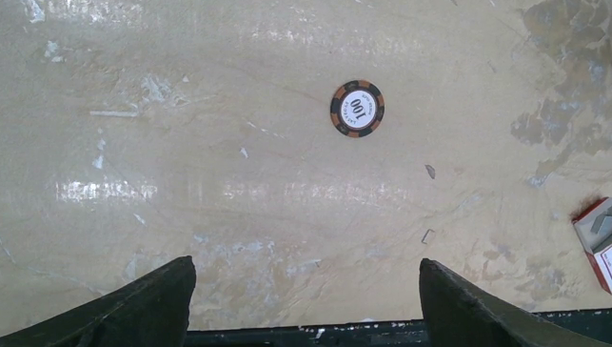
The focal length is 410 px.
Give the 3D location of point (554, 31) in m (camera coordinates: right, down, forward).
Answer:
(0.194, -0.111, 0.314)

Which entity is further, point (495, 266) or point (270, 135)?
point (495, 266)

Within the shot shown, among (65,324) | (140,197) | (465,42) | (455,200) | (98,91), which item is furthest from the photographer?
(455,200)

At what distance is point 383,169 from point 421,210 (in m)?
0.05

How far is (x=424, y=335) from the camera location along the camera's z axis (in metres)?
0.37

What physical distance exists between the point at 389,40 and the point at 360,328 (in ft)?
0.78

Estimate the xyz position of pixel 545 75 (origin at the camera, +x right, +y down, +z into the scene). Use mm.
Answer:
(194, -79, 324)

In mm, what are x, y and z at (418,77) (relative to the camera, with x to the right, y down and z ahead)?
(82, -69, 297)

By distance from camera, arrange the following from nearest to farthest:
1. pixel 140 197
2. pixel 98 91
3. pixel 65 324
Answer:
pixel 65 324 < pixel 98 91 < pixel 140 197

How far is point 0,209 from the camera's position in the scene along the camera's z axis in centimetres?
25.5

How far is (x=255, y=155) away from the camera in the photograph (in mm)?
284

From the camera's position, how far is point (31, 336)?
3.12 inches

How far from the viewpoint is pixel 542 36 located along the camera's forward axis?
0.31m

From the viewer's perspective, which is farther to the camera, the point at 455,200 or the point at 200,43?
the point at 455,200

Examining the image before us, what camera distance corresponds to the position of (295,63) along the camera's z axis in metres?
0.27

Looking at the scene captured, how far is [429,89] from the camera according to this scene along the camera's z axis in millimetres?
302

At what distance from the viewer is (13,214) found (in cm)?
25.8

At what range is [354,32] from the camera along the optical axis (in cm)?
27.7

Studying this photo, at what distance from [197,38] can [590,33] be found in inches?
12.00

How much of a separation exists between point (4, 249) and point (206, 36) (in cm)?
18.3

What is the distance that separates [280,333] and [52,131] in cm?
21.7

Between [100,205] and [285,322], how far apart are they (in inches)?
6.49

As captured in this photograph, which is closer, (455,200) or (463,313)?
(463,313)
